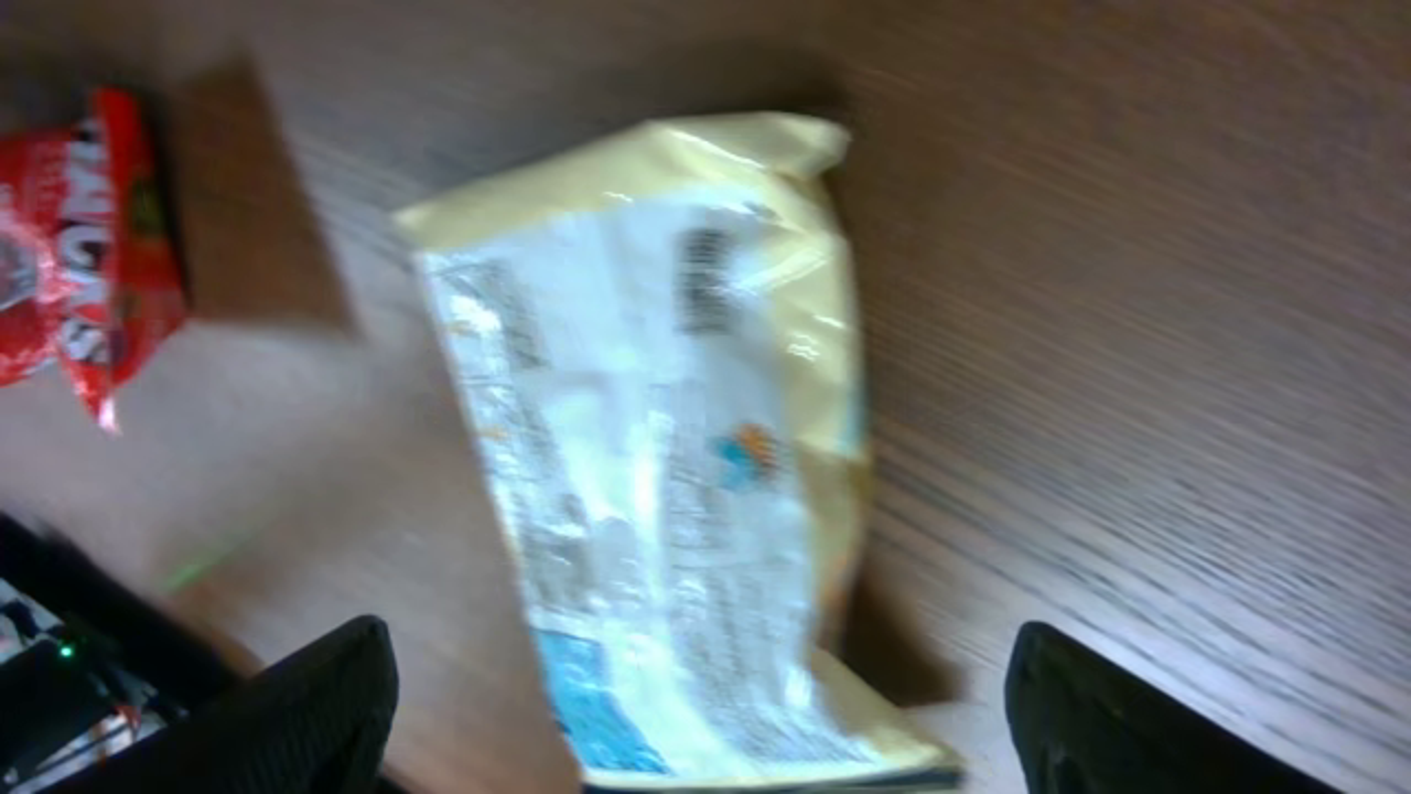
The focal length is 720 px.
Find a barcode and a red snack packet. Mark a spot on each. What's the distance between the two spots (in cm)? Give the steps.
Barcode: pixel (708, 312), depth ≈ 16.4 cm
Red snack packet: pixel (91, 276), depth ≈ 24.7 cm
Gap in the image plane ≈ 21.5 cm
Depth gap = 24.7 − 16.4 = 8.3 cm
Straight-line distance = √(gap in the image plane² + depth gap²) = √(21.5² + 8.3²) = 23.0 cm
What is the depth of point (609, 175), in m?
0.167
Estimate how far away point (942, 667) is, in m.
0.214
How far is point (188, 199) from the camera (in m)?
0.271
